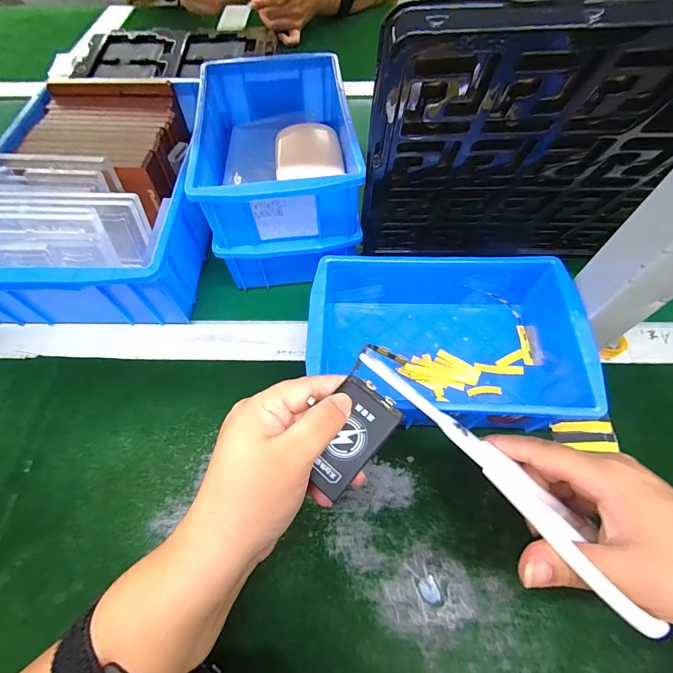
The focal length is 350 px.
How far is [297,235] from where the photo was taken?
0.310 m

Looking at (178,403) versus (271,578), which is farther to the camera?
(178,403)

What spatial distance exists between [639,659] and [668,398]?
199 mm

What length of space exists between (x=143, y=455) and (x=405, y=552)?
21.3 centimetres

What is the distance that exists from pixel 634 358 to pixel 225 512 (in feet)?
1.174

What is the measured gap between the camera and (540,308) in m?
0.299

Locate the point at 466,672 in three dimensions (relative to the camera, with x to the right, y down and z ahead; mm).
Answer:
(80, 207, 209)

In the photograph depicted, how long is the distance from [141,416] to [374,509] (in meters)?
0.203

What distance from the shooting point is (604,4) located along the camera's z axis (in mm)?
148

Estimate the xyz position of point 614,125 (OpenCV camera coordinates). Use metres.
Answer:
(0.159, -0.120, 0.207)

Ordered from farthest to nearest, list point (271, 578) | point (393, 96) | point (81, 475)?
point (81, 475) > point (271, 578) > point (393, 96)

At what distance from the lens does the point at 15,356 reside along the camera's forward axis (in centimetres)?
32.8

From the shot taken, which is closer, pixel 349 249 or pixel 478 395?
pixel 478 395

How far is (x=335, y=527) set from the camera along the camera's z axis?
25.1 cm

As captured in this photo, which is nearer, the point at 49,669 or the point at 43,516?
the point at 49,669

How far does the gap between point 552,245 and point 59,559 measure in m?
0.493

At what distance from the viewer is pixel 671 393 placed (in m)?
0.304

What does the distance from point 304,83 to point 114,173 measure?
0.210 metres

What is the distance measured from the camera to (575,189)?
10.44 inches

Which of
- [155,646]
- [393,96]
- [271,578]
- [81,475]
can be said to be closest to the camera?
[155,646]

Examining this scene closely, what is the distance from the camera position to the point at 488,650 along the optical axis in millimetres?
214

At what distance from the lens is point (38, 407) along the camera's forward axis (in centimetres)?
29.9

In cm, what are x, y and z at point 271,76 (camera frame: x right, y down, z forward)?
(-6.5, -26.1, 36.8)
